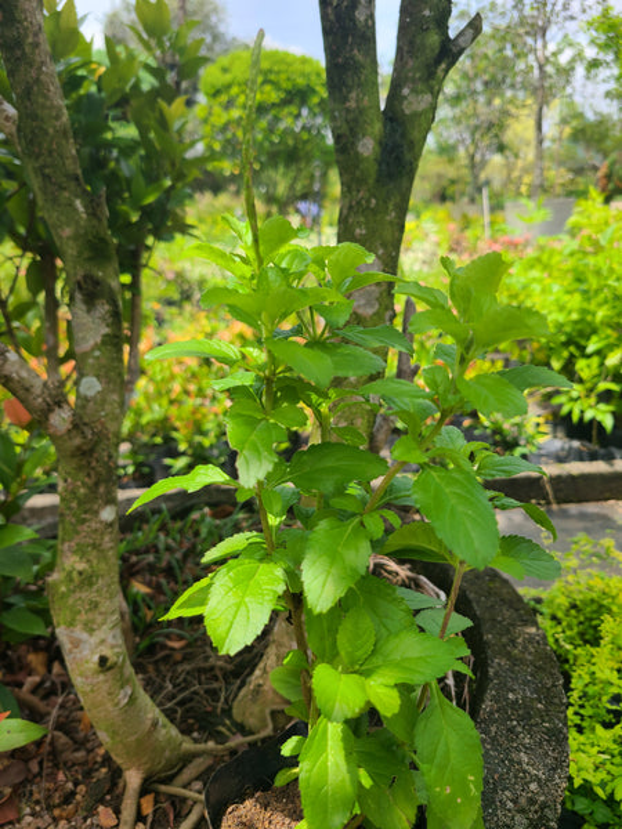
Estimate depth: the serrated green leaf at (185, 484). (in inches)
About 20.2 inches
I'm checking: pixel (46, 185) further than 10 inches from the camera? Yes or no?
Yes
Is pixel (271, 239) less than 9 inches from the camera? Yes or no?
No
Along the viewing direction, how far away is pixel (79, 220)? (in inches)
About 29.8 inches
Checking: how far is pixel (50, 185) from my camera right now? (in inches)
About 29.1 inches
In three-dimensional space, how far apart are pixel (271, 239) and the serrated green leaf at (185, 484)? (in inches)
About 7.5 inches
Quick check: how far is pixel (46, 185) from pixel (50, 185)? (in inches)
About 0.2 inches
